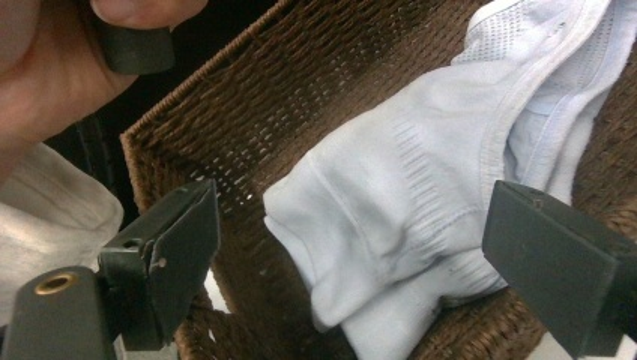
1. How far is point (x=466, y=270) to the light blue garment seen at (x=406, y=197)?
5 cm
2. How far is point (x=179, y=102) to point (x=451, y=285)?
23 cm
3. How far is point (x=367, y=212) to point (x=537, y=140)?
11 cm
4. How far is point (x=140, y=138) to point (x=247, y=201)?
11 cm
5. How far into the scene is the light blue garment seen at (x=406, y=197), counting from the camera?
20 cm
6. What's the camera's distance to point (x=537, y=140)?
19 cm
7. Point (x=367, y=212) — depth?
21 cm
